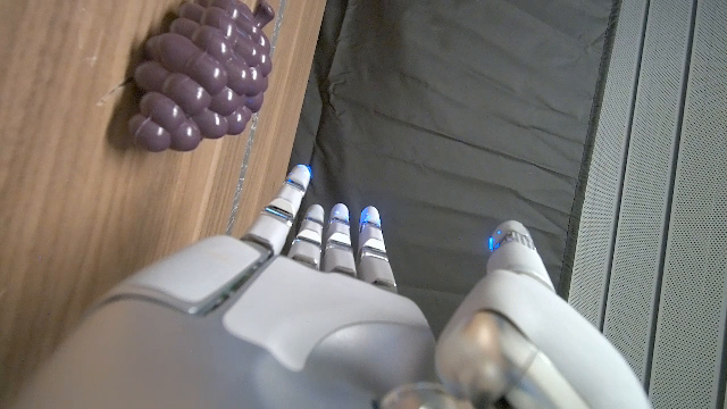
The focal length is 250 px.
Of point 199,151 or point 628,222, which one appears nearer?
point 199,151

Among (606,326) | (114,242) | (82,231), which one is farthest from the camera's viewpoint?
(606,326)

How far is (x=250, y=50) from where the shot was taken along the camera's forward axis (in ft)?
0.556

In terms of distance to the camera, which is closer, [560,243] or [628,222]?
[560,243]

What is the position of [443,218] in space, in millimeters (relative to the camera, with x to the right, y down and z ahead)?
(200, 13, 665)

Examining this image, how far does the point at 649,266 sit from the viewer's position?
46.33 inches

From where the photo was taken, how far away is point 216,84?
0.497ft

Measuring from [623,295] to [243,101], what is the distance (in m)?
1.740

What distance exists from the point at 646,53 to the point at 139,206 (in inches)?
87.43

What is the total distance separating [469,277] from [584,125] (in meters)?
0.543

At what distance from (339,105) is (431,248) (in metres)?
0.410

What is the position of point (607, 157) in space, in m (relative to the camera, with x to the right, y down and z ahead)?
(1.225, -0.265, 1.292)

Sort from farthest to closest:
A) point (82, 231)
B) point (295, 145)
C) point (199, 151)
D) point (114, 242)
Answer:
point (295, 145), point (199, 151), point (114, 242), point (82, 231)

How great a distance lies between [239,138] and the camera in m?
0.302

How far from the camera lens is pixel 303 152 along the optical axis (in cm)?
61.4

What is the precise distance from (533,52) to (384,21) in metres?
0.435

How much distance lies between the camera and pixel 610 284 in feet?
4.166

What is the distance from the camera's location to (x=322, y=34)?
24.72 inches

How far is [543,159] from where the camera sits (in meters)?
0.718

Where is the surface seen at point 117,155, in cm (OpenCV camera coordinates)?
(-14.5, -3.1, 14.6)

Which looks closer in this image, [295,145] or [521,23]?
[295,145]

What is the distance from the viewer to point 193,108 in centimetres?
14.8

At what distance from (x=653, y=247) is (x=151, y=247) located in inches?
71.03
